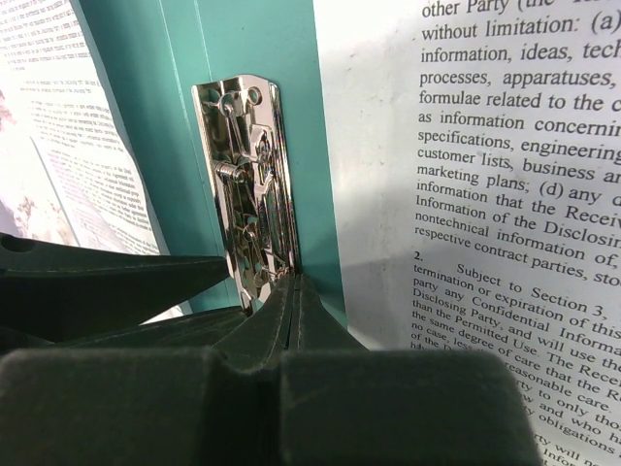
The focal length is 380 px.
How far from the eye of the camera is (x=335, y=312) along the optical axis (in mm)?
144

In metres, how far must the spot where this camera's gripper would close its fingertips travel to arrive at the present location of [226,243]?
0.04

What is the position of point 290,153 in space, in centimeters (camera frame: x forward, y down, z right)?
(12.3, -2.6, -0.7)

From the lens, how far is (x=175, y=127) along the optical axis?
0.528ft

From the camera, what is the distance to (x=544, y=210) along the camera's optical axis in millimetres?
81

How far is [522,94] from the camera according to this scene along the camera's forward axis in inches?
2.92

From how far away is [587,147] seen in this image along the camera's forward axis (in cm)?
7.1

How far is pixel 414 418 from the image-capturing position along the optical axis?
0.098ft

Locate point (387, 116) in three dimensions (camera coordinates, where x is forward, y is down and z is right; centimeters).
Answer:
(9.5, -3.0, 1.9)

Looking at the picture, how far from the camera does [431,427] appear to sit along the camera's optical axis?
3.0cm

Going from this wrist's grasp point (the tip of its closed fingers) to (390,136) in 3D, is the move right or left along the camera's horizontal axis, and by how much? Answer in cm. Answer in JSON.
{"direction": "right", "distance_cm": 2.6}

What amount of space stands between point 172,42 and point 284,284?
98 mm

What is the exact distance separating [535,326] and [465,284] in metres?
0.02

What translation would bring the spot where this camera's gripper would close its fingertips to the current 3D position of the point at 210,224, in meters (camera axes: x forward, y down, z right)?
(0.028, -0.024, -0.042)

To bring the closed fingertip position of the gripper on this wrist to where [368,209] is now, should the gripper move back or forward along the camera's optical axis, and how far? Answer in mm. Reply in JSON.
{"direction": "back", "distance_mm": 37}

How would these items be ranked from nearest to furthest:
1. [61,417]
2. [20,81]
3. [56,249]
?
[61,417]
[56,249]
[20,81]

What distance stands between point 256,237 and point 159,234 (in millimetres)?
93

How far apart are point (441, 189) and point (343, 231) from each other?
0.04 metres

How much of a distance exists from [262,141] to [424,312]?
0.246 feet

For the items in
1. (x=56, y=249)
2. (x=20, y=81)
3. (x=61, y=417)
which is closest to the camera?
(x=61, y=417)

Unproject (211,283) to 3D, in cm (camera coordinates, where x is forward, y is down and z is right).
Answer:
(18.0, 2.3, -4.8)

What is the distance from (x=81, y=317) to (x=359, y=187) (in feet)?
0.40

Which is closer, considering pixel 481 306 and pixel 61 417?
pixel 61 417

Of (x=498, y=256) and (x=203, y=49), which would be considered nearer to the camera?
(x=498, y=256)

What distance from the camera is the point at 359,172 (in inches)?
4.25

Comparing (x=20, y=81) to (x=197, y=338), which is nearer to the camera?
(x=197, y=338)

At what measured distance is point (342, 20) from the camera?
9.2 centimetres
